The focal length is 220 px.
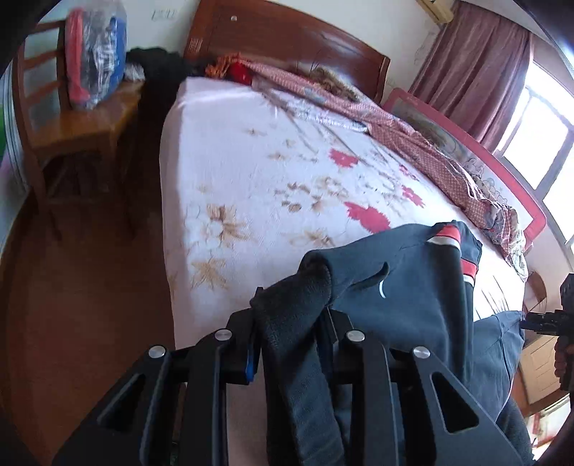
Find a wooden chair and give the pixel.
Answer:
[72, 118]

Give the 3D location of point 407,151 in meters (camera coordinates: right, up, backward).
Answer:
(0.568, 0.427, -0.871)

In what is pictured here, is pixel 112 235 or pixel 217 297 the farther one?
pixel 112 235

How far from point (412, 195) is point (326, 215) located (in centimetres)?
40.5

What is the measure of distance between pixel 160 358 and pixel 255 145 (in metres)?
0.438

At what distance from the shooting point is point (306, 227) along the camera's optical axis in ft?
0.991

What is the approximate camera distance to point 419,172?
822 mm

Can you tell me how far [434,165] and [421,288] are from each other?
84.2 cm

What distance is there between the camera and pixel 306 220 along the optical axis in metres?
0.313

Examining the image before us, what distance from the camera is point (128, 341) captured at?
1.625 ft

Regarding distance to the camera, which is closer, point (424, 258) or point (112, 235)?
point (424, 258)

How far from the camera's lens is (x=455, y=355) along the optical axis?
0.640 ft

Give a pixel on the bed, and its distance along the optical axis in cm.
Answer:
(233, 151), 38.4 cm

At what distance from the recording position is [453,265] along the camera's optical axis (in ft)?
0.970

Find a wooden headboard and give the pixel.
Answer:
(287, 43)

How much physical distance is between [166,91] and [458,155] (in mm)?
1932

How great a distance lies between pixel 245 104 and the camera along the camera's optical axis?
0.635 m

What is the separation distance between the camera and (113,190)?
0.520 meters

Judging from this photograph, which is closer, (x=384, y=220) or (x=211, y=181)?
(x=211, y=181)

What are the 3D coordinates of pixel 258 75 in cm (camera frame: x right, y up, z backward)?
(-14.7, 84.5, -88.7)
